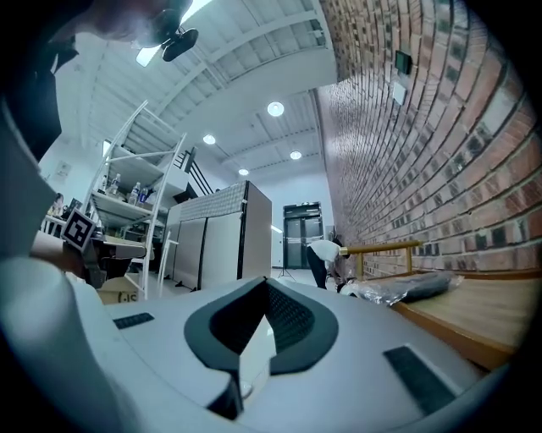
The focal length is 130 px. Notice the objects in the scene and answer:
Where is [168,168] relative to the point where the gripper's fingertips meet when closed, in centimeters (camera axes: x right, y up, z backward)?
(-95.6, 49.2, -89.5)

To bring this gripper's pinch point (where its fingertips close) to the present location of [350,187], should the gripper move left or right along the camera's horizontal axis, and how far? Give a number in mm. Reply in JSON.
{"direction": "right", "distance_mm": 1248}

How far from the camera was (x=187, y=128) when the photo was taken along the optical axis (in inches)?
66.10

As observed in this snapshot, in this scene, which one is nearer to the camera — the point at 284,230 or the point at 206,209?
the point at 206,209

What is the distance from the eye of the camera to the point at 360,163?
45.08 inches

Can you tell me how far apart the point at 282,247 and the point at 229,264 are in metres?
4.219

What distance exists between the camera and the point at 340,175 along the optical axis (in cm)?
238.5

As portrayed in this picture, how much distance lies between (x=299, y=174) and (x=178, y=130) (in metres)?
5.490

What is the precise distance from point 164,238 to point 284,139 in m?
5.587

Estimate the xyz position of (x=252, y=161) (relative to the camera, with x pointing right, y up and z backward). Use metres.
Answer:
(-0.895, 2.846, -6.489)

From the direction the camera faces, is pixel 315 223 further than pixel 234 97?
Yes

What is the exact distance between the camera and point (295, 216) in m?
5.933

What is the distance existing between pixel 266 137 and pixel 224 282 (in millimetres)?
5626

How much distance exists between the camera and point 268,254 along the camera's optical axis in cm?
216.1

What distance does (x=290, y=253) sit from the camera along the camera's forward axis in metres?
5.592

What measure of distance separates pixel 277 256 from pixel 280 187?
342.9cm

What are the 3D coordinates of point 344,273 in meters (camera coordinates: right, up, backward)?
(1.823, -1.449, -2.704)

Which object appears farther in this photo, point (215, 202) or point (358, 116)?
point (215, 202)

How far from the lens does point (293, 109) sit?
12.489 ft

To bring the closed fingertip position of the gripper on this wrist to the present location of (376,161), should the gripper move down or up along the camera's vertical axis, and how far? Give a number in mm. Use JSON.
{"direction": "up", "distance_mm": 465}

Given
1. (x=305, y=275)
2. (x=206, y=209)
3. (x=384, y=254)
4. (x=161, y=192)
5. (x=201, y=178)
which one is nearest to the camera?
(x=384, y=254)

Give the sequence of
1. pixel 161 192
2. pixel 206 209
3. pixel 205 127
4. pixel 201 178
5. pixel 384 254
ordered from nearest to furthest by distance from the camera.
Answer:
pixel 384 254 < pixel 161 192 < pixel 205 127 < pixel 206 209 < pixel 201 178

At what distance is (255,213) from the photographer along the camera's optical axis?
75.60 inches

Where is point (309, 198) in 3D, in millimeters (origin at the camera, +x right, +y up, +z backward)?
(1851, 748, -5751)

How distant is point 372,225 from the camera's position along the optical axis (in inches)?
41.34

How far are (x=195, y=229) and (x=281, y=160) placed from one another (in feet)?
18.728

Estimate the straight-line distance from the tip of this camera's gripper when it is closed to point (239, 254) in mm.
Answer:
1553
